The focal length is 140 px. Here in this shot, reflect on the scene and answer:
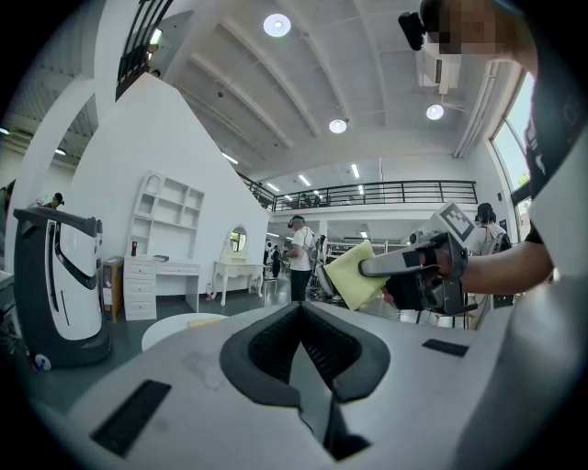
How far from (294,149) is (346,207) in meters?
4.000

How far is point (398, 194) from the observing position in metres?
3.955

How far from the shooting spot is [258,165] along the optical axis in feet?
23.314

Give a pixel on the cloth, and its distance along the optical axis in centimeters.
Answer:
[355, 275], 18.0 centimeters

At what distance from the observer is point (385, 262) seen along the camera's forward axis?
16.4cm

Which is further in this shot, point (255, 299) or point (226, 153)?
point (226, 153)

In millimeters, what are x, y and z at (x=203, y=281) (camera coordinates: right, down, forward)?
(-1755, 884, 2252)

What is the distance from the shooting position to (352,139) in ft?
15.878

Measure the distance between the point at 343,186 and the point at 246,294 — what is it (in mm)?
4739

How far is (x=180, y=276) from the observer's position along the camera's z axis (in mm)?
1903

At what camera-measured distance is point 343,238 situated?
6.994 meters

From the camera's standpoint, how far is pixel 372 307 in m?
2.735

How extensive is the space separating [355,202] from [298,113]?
4262 millimetres

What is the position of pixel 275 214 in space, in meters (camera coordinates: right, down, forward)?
(-0.980, -0.908, 6.151)

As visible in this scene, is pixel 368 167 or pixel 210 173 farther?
pixel 368 167

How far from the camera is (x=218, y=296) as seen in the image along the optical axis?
246.7 cm

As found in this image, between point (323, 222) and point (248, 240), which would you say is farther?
point (323, 222)

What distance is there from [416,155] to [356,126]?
2633mm
